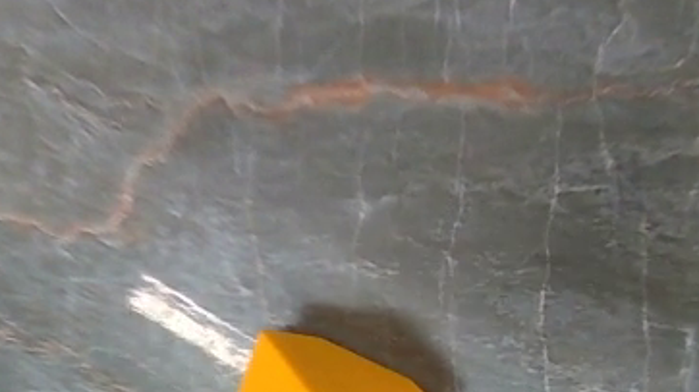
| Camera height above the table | 0.157 m |
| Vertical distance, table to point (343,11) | 0.000 m |
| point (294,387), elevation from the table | 0.027 m |
